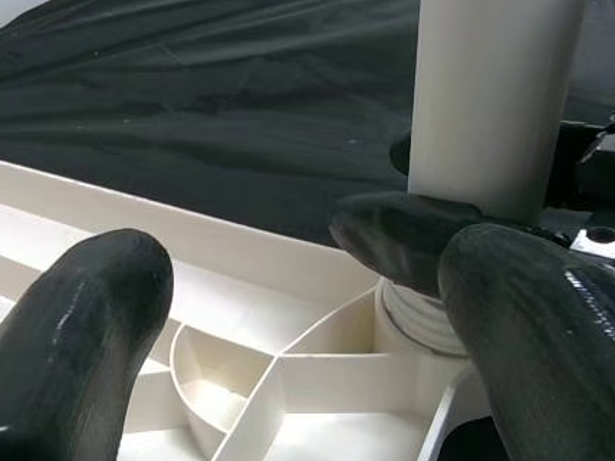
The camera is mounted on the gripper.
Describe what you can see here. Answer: Black gripper fingers are close to a pale cylindrical post joined to a ribbed, off-white plastic piece, with wrinkled black sheeting behind.
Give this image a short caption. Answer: Robot hand at a plastic post
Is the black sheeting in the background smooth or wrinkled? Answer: It is wrinkled.
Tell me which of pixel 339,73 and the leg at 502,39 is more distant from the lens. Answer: The more distant is pixel 339,73.
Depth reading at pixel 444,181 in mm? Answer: About 147 mm from the camera.
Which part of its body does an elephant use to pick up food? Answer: An elephant picks up food with its trunk.
